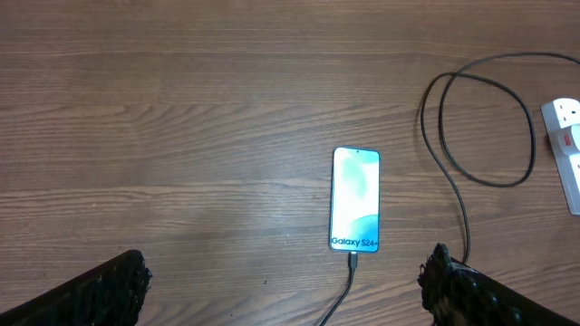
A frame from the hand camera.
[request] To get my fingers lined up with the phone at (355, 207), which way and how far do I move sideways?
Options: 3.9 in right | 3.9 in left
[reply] 3.9 in right
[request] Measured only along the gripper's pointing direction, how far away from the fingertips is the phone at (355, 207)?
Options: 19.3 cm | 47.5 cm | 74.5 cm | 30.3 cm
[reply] 30.3 cm
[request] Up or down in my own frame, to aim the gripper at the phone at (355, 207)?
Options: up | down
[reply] down
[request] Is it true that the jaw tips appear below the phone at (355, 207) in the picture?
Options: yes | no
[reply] yes
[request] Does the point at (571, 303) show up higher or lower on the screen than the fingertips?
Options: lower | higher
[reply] lower
